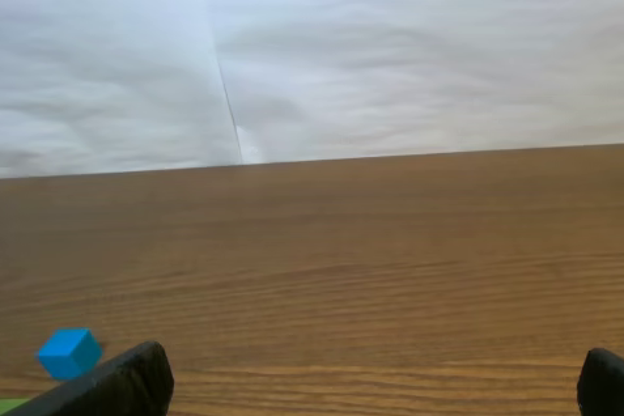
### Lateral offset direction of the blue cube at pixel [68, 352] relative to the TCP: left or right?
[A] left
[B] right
[A] left

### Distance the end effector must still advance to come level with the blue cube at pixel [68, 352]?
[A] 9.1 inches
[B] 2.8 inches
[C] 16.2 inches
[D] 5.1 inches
[D] 5.1 inches

